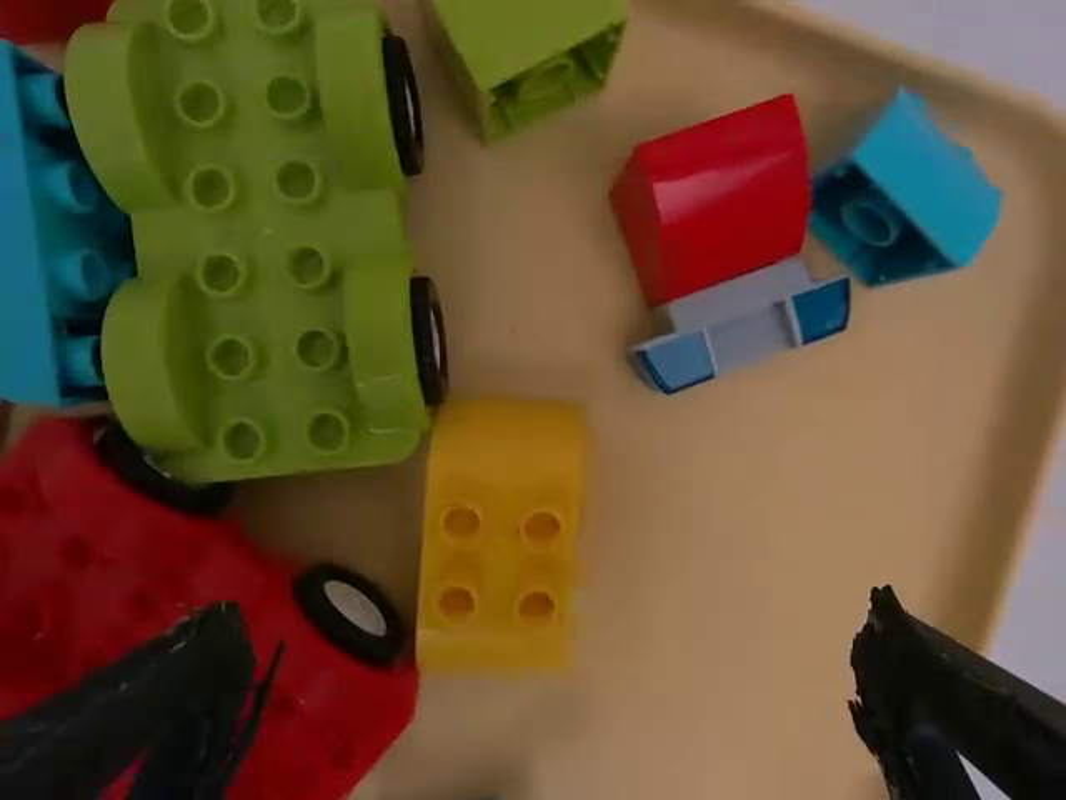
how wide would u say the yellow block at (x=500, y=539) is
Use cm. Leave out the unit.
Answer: 3.1
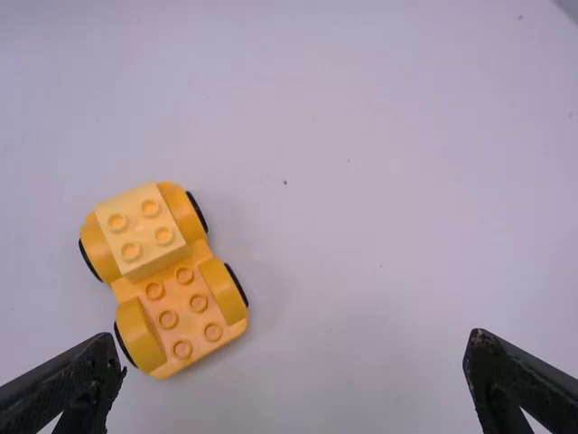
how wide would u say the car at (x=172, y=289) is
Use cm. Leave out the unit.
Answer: 5.1
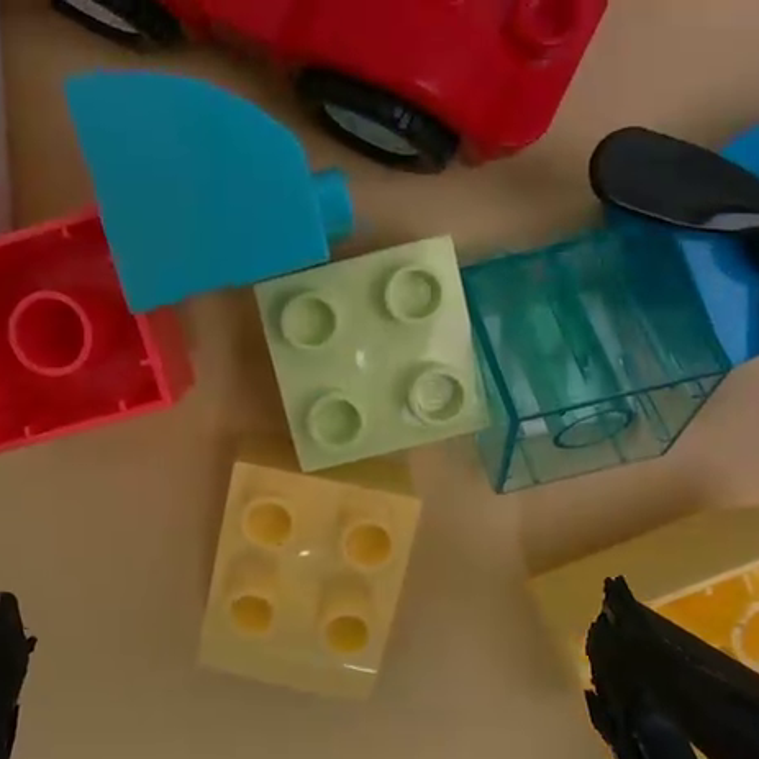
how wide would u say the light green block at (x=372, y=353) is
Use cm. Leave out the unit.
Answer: 3.2
